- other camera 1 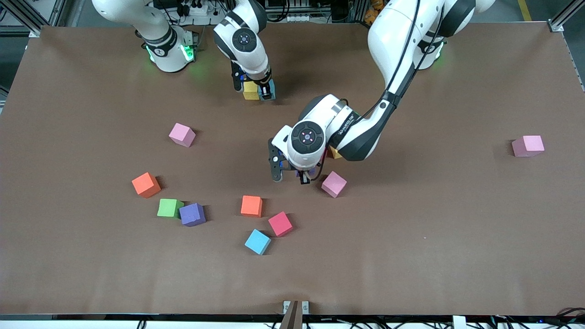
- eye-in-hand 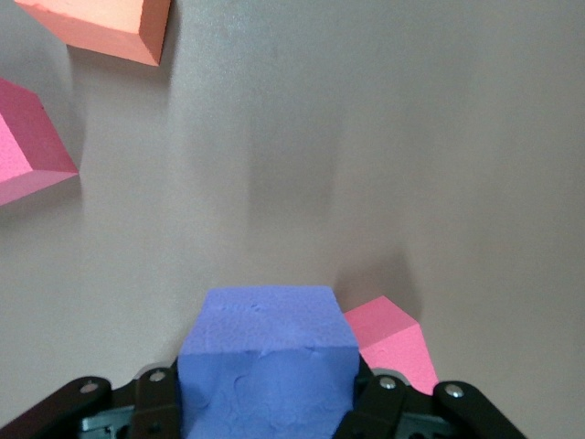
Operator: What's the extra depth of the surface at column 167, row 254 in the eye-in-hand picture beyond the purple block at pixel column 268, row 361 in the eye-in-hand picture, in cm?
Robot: Close to 15.9 cm.
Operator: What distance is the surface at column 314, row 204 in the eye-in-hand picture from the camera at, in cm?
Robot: Approximately 28.1 cm.
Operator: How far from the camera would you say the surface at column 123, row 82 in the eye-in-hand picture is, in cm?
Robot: 24.9 cm, roughly.
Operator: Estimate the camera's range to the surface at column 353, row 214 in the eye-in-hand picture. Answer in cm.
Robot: 28.7 cm, roughly.
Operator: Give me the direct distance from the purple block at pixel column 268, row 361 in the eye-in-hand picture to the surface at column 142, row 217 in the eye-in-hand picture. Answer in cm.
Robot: ~19.2 cm
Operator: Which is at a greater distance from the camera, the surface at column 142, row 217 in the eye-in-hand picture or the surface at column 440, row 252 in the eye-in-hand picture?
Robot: The surface at column 440, row 252 in the eye-in-hand picture is more distant.
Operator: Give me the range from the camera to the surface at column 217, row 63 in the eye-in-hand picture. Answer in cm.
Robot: About 25.7 cm from the camera.
